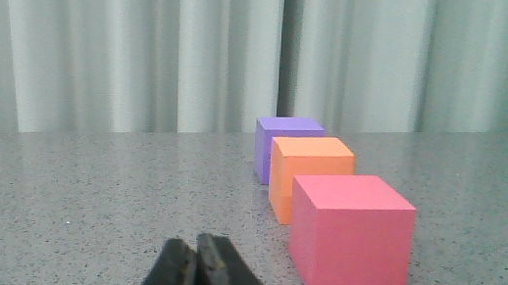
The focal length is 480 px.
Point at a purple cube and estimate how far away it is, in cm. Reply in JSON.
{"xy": [269, 127], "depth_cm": 49.2}
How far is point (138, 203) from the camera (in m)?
0.45
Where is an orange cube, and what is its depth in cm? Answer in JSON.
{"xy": [324, 155], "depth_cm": 39.2}
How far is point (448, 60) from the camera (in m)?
0.74
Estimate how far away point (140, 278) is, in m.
0.32
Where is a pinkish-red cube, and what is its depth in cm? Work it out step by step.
Position in the image: (352, 228)
Opposite edges: (290, 236), (412, 236)
Size in pixels = 412 - 290 = 122 px
Physical size ~ 8.1 cm
Distance = focal length * physical size / size in pixels = 480 * 8.1 / 122 = 31.9 cm
